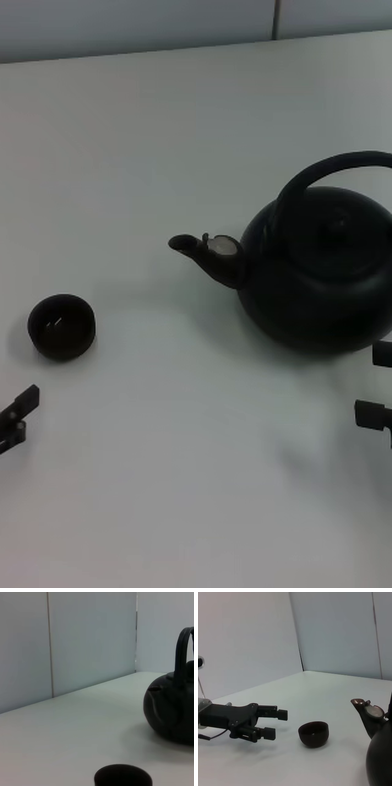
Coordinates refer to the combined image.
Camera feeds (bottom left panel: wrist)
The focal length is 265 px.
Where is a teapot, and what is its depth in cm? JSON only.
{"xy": [182, 711], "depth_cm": 33.2}
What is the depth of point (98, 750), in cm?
35.7
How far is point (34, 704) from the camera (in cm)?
59.2
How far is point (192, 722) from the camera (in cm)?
33.2
